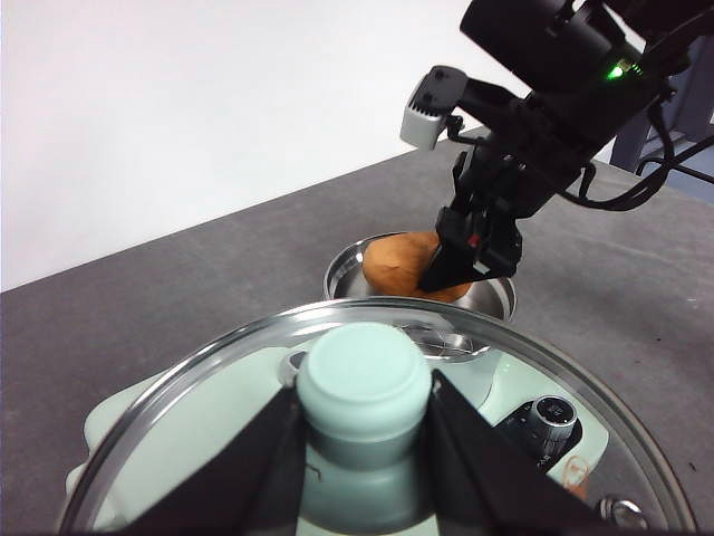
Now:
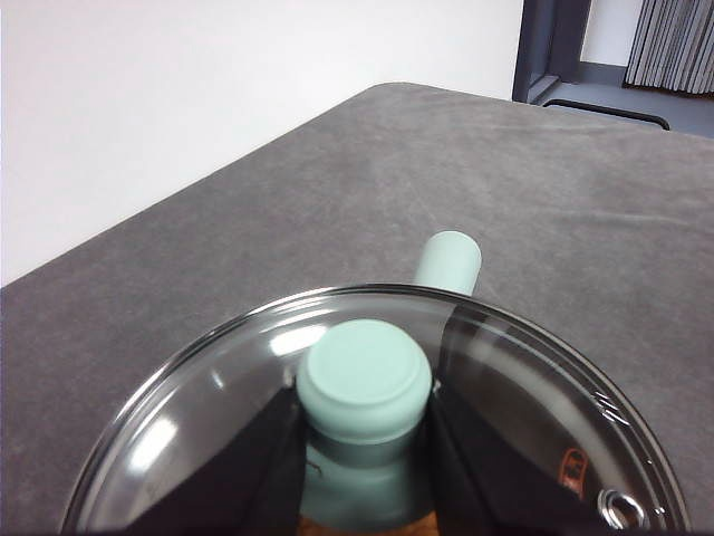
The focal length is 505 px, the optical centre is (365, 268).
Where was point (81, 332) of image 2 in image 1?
[280, 243]
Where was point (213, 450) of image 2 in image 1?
moved
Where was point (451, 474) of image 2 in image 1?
on the gripper
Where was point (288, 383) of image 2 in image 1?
moved
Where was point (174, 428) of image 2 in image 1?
[360, 258]
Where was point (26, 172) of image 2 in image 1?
[265, 149]
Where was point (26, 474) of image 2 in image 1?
[254, 298]
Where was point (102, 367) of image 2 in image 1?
[291, 262]
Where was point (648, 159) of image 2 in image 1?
[669, 216]
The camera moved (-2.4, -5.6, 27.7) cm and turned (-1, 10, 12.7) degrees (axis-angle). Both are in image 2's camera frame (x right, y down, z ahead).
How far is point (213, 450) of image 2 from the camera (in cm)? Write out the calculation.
In image 1: it moved, so can't triangulate
Depth by eye ≈ 15.7 cm
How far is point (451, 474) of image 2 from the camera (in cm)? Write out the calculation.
In image 1: it moves with the camera, so can't triangulate
Depth by eye ≈ 8.8 cm
